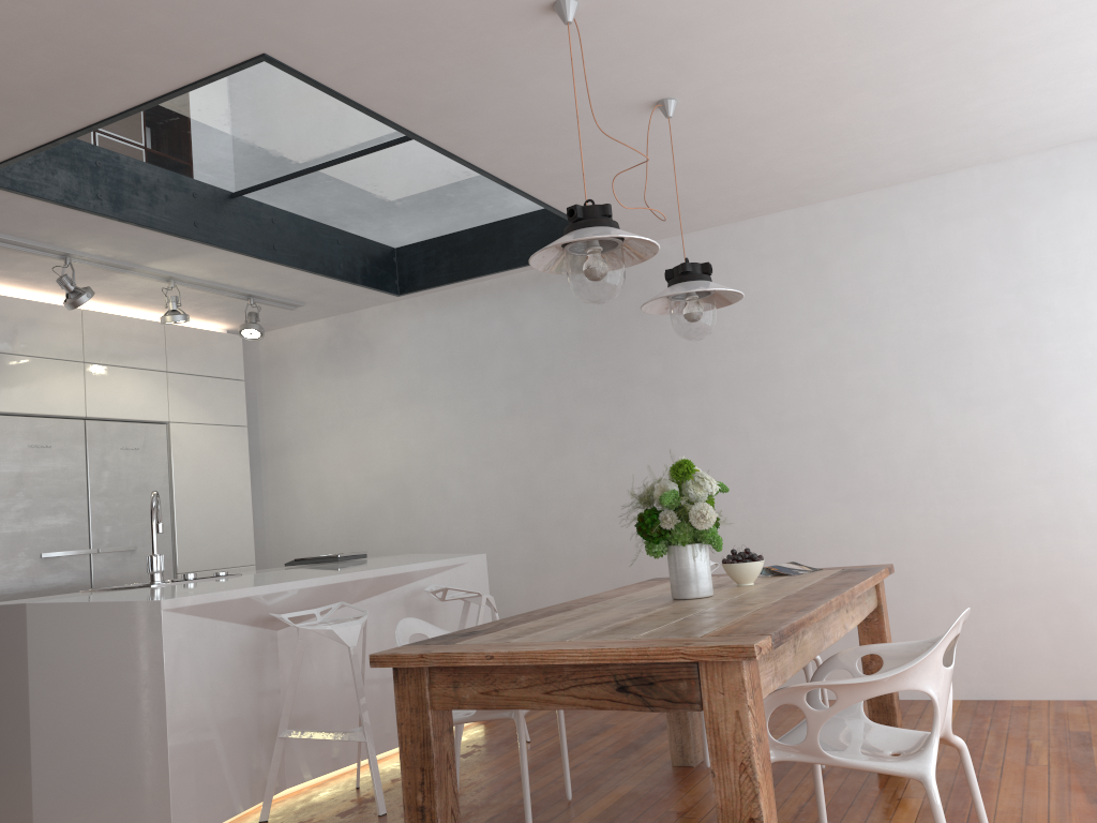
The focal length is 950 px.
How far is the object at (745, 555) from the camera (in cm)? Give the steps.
Edges: (721, 560), (763, 557)
Real size ≈ 14.5 cm
Size in the image = √((763 - 721)² + (560 - 557)²) = 42 px
Depth = focal length × real size / size in the image = 950 × 14.5 / 42 = 328.0 cm
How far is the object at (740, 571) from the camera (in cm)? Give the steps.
Edges: (722, 567), (764, 564)
Real size ≈ 14.2 cm
Size in the image = √((764 - 722)² + (567 - 564)²) = 42 px
Depth = focal length × real size / size in the image = 950 × 14.2 / 42 = 321.2 cm
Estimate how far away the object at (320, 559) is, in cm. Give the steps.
Edges: (284, 563), (366, 559)
Real size ≈ 43.4 cm
Size in the image = √((366 - 284)² + (563 - 559)²) = 82 px
Depth = focal length × real size / size in the image = 950 × 43.4 / 82 = 502.8 cm
